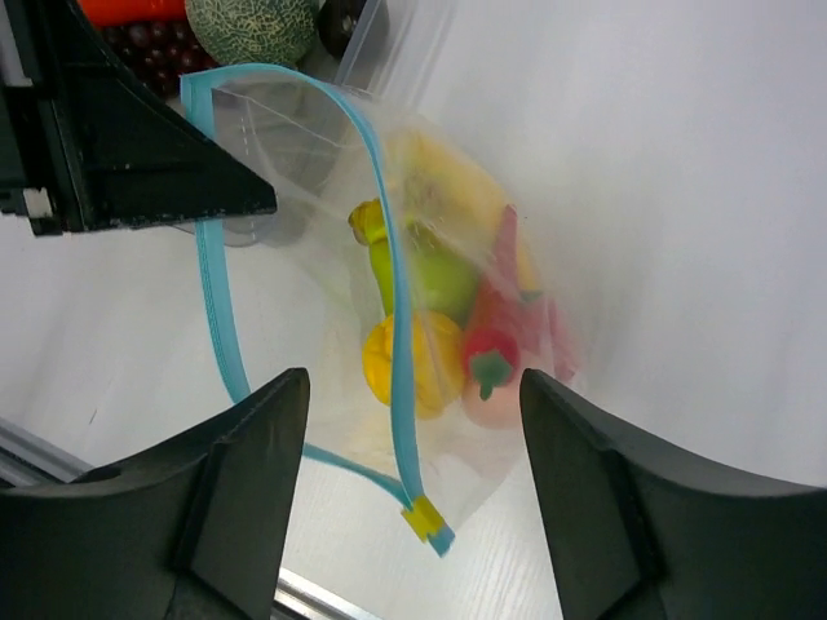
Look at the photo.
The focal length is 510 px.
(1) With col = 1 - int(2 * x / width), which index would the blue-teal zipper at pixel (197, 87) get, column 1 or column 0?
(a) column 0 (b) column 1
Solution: (b)
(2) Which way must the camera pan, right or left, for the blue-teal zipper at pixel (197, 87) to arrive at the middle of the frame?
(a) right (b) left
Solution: (b)
